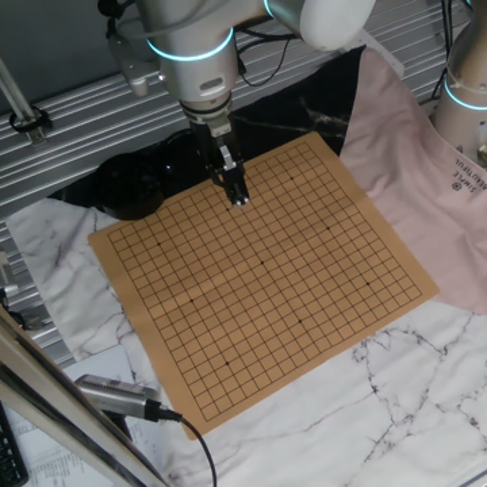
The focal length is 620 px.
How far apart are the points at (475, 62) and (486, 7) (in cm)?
11.0
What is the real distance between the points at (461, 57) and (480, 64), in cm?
3.7
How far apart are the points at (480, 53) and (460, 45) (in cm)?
4.6
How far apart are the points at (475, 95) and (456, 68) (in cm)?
5.8
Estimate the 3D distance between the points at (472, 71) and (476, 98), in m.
0.06
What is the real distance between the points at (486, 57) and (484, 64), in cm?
1.4
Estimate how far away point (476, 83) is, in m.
1.06
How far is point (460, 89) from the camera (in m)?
1.09
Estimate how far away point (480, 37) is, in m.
0.99
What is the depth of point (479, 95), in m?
1.08
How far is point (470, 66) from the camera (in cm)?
103.9
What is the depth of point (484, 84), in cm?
105.6
